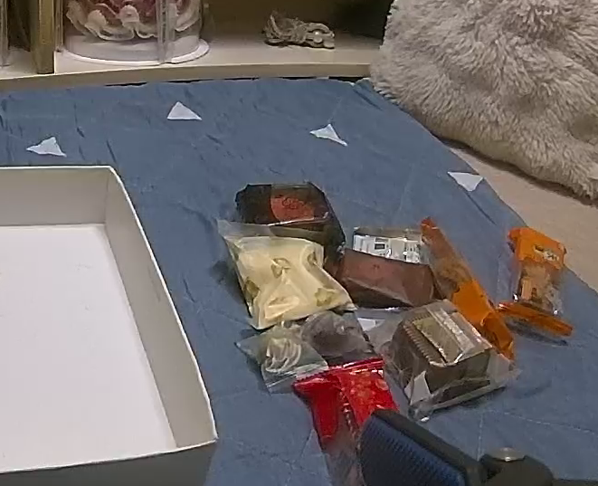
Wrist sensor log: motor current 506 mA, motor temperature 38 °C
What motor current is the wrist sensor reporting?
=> The motor current is 506 mA.
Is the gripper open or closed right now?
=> Can't tell from this view
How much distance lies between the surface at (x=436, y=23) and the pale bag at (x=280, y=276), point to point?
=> 43.7 cm.
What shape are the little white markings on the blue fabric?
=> They are triangles.
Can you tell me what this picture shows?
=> A group of small wrapped items, which look like packaged snacks, lies on a blue cloth with white triangles, next to an open white box and a fluffy pale cushion.
